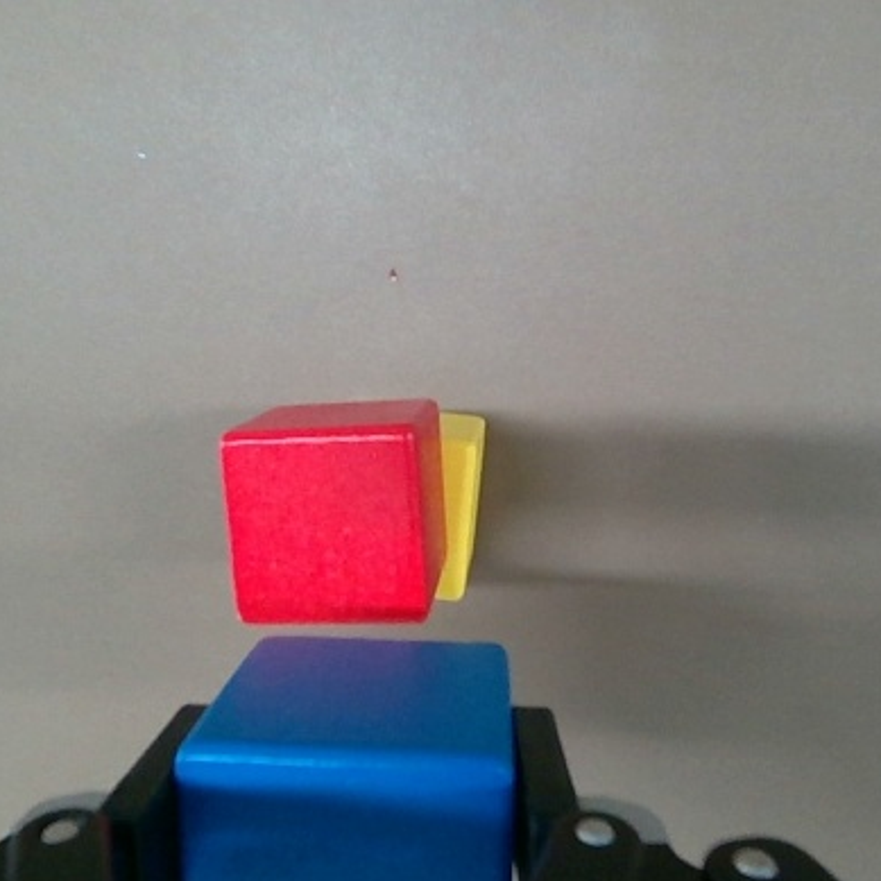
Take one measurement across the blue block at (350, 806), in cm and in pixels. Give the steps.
Actual size ≈ 4.8 cm
Edges: (180, 806), (512, 806)
Size in pixels = 512 - 180 = 332 px
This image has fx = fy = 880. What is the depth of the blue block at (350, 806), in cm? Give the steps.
Depth = focal length · actual size / size in pixels = 880 · 4.8 / 332 = 12.7 cm
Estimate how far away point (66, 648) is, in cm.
33.8
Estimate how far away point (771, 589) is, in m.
0.301
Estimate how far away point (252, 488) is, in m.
0.210
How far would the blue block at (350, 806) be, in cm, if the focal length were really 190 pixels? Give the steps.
Depth = focal length · actual size / size in pixels = 190 · 4.8 / 332 = 2.7 cm
